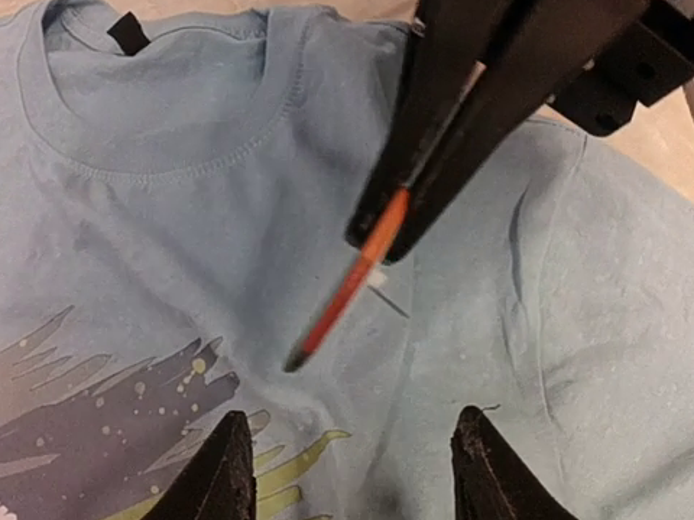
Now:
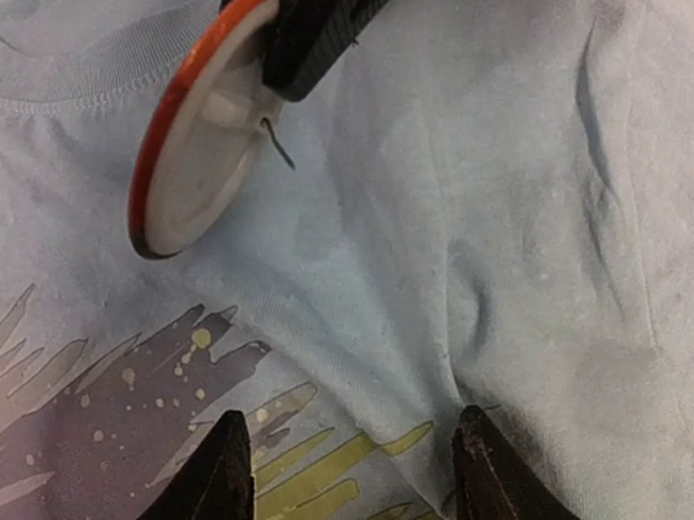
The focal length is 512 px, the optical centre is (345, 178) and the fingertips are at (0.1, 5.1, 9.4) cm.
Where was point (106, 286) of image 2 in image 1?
[132, 317]
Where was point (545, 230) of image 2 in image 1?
[469, 324]
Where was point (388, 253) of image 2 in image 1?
[349, 322]
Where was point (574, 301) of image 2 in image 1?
[483, 377]
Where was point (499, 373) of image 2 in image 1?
[421, 420]
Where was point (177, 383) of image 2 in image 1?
[177, 397]
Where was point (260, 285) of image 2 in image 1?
[246, 332]
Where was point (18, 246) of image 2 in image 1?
[62, 274]
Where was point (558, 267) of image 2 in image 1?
[474, 352]
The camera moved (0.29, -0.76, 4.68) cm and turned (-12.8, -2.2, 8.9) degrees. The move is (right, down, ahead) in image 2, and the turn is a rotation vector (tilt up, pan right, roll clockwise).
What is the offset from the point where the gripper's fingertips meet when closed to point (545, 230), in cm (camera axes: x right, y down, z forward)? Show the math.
In image 1: (469, 324)
Lens distortion: too large to triangulate
Estimated depth ≈ 11.2 cm
Right of the camera ≈ 4.6 cm
Down from the camera ≈ 1.2 cm
From the fingertips = (right, down, depth) − fingertips = (4.6, 1.2, 11.2) − (0.1, 5.1, 9.4) = (4.5, -3.9, 1.8) cm
Would the fingertips close on that exact spot? no
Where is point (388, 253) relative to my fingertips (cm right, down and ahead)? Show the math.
In image 1: (349, 322)
Lens distortion: too large to triangulate
Estimated depth ≈ 11.5 cm
Right of the camera = (x − centre x) × depth / focal length = (388 − 345) × 11.5 / 512 = 1.0 cm
Down from the camera = (y − centre y) × depth / focal length = (253 − 178) × 11.5 / 512 = 1.7 cm
From the fingertips = (right, down, depth) − fingertips = (1.0, 1.7, 11.5) − (0.1, 5.1, 9.4) = (0.9, -3.4, 2.1) cm
Would the fingertips close on that exact spot? no
